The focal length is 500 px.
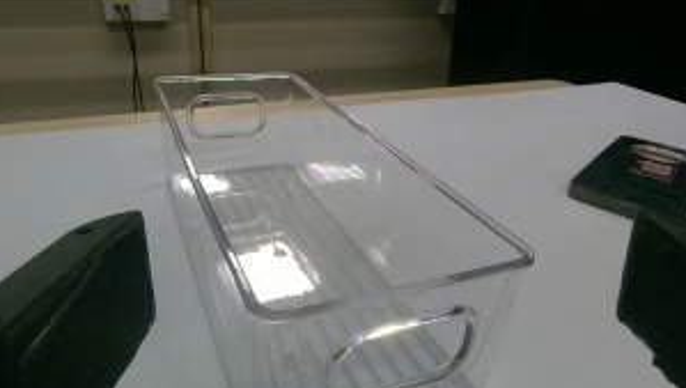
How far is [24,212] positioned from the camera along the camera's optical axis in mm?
314

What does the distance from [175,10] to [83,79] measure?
32.5 cm

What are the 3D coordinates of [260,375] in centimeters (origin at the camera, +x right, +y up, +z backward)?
(-2.4, -5.2, -14.2)

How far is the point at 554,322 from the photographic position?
0.251 metres

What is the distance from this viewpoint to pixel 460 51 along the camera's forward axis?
1584mm

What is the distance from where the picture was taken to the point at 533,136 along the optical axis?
0.507 m

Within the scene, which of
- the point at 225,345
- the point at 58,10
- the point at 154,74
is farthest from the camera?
the point at 154,74

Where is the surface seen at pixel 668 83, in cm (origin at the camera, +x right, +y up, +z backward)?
(86.4, 29.2, -132.6)

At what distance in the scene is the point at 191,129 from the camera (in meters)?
0.356

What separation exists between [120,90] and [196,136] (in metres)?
1.229

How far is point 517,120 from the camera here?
0.550 metres

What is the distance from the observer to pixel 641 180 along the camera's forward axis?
0.392m

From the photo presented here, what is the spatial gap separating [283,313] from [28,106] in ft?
4.830

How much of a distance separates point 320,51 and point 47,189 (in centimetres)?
152.2

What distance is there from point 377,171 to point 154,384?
0.475ft

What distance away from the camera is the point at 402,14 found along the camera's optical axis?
190.2cm

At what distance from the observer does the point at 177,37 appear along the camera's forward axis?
146.6 centimetres

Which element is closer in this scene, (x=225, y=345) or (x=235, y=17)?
(x=225, y=345)

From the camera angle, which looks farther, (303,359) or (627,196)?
(627,196)

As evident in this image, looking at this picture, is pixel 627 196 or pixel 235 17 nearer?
pixel 627 196

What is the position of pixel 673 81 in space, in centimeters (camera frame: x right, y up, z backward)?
(87.1, 29.7, -131.7)

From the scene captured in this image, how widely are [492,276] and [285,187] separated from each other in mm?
221

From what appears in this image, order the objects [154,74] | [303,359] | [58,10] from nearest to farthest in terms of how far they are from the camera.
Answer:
1. [303,359]
2. [58,10]
3. [154,74]
